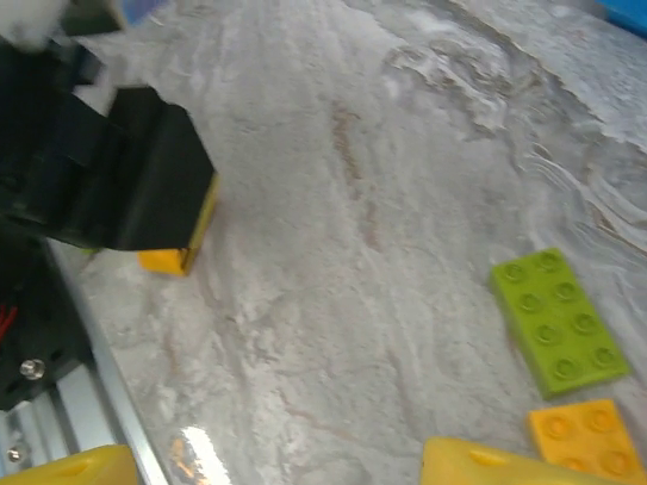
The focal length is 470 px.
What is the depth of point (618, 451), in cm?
17.8
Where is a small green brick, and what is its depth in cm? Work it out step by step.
Position in the image: (565, 342)
Edges: (525, 257), (587, 384)
Span in the image = sqrt((587 - 525)**2 + (384 - 257)**2) = 141 px
Physical span ~ 6.3 cm
Distance = focal length * physical span / span in the image = 470 * 6.3 / 141 = 21.0 cm
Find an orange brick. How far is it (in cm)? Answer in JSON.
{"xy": [584, 437], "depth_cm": 18.4}
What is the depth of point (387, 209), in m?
0.28
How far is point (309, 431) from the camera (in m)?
0.23
